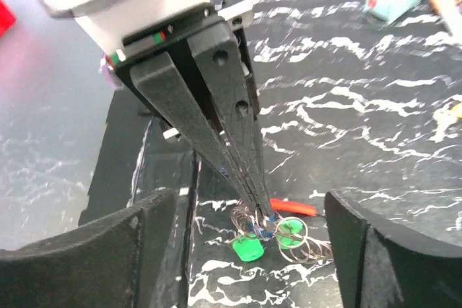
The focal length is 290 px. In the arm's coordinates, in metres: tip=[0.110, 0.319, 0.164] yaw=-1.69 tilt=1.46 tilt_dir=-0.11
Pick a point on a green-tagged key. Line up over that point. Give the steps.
Green-tagged key: pixel (246, 246)
Where the gripper would land: (265, 266)
Gap right in the image ≈ -0.017 m
Gap up in the image ≈ 0.014 m
Image right, in the arm's axes = (cos(yaw), sin(yaw)) = (cos(-1.69), sin(-1.69)) = (-0.119, -0.993)
Image up, in the arm's axes = (-sin(yaw), cos(yaw)) = (0.993, -0.119)
Move = gap right × image right + gap up × image up = -0.017 × (-0.119, -0.993) + 0.014 × (0.993, -0.119) = (0.016, 0.015) m
New position = tip + move = (0.110, 0.319) + (0.016, 0.015) = (0.126, 0.334) m
Distance to move = √(0.016² + 0.015²) = 0.022 m
Lined up already (within 0.02 m)? 0.022 ≥ 0.02, so no
